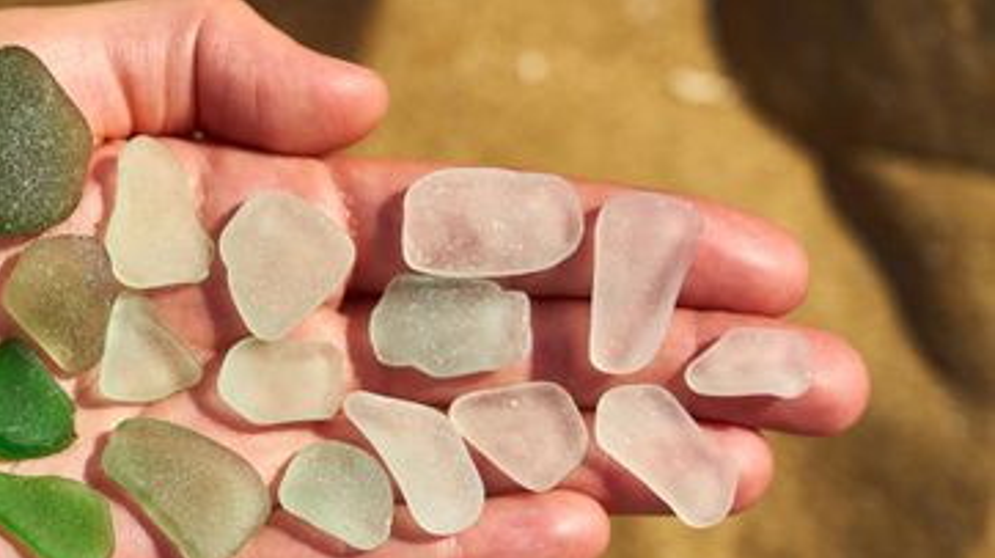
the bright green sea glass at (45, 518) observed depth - 39 cm
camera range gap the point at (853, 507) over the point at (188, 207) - 6 cm
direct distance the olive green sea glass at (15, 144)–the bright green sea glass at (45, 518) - 6 cm
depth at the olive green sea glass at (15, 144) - 40 cm
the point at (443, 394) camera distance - 43 cm
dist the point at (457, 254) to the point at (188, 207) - 4 cm
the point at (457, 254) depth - 42 cm
